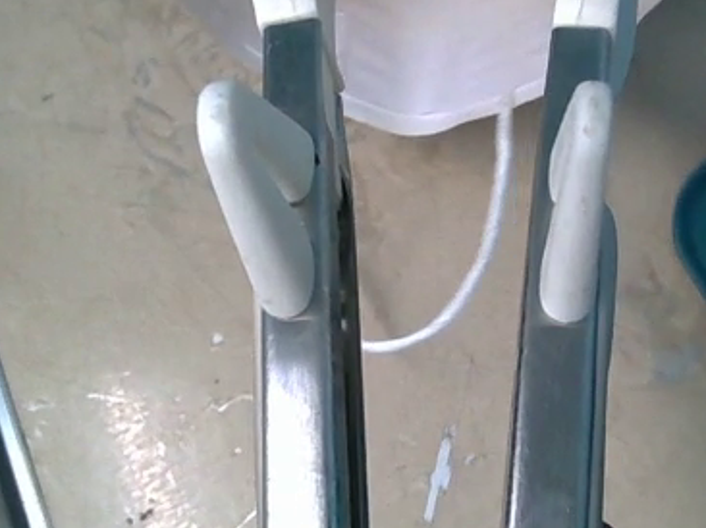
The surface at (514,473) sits 73 millimetres from the camera.
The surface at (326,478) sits 74 millimetres from the camera.
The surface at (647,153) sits 320 millimetres from the camera.
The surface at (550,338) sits 75 millimetres from the camera.
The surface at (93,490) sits 314 millimetres from the camera.
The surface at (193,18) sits 390 millimetres from the camera.
